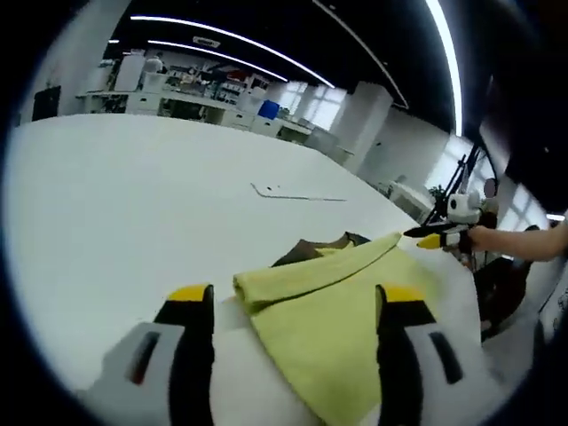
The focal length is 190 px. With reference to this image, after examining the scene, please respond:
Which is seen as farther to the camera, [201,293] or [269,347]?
[269,347]

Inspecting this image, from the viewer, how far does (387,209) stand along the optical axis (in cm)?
65.6

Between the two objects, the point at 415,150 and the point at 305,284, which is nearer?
the point at 305,284

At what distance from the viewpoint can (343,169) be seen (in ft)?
3.114

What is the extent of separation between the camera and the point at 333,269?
222mm

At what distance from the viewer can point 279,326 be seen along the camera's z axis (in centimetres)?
14.1

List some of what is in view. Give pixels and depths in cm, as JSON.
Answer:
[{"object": "yellow garment", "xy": [337, 311], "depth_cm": 17.5}, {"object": "white counter", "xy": [134, 205], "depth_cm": 18.5}, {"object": "dark collar", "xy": [306, 250], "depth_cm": 25.1}]

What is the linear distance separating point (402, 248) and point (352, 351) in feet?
1.158

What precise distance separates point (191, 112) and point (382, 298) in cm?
329.3

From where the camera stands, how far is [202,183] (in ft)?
0.993

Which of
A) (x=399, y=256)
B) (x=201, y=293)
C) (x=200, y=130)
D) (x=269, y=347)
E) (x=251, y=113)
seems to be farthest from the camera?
(x=251, y=113)

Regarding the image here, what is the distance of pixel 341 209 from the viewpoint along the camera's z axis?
1.497 feet

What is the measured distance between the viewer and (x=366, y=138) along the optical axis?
13.120 feet

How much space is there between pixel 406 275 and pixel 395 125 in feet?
17.365

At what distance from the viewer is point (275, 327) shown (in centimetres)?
13.9

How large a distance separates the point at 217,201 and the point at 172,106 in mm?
3040

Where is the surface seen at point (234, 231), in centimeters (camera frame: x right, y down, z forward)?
(-7.5, 2.8, 23.8)

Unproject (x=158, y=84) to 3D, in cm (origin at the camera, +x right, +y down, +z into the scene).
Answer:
(-141.7, -132.4, 126.7)
